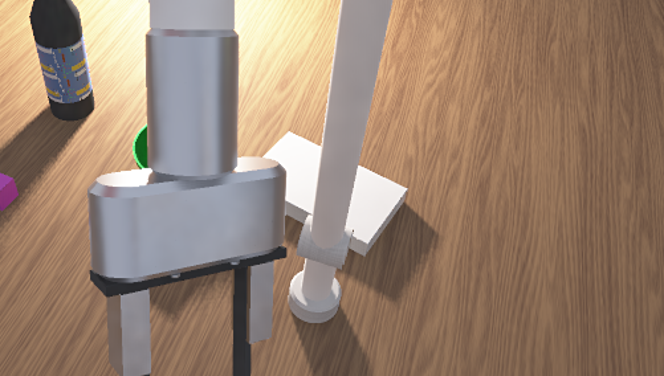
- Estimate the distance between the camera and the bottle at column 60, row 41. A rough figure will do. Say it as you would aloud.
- ninety-eight centimetres
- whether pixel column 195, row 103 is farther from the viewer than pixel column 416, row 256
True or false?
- false
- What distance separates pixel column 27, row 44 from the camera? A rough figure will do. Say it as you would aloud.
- one hundred twenty-two centimetres
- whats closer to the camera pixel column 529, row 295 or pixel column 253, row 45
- pixel column 529, row 295
